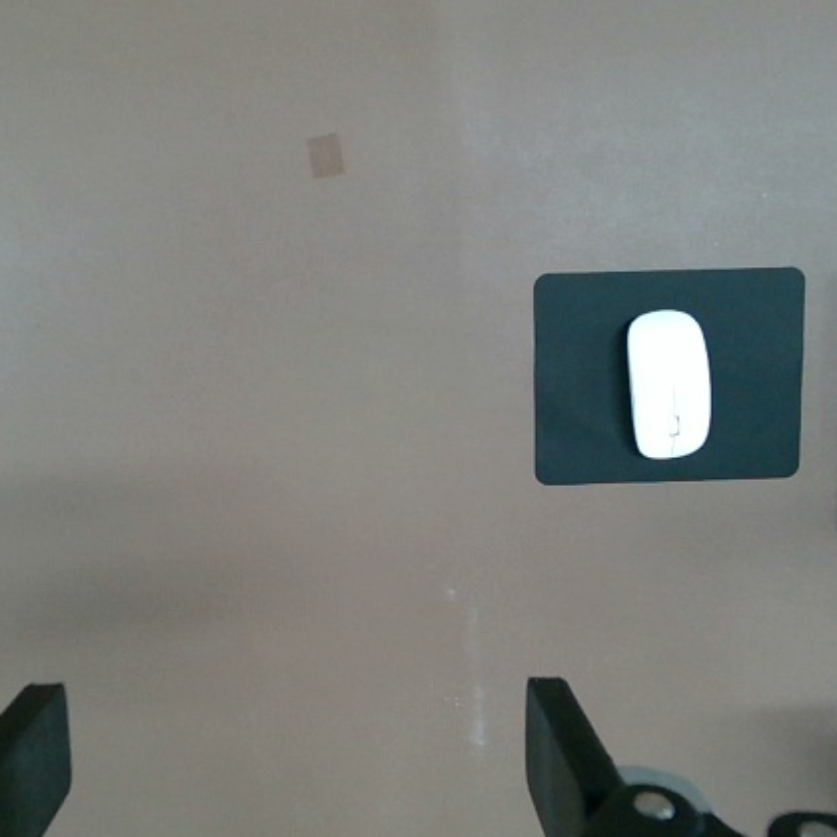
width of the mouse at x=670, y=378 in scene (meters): 0.059
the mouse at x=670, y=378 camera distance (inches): 22.3
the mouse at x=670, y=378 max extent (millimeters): 112
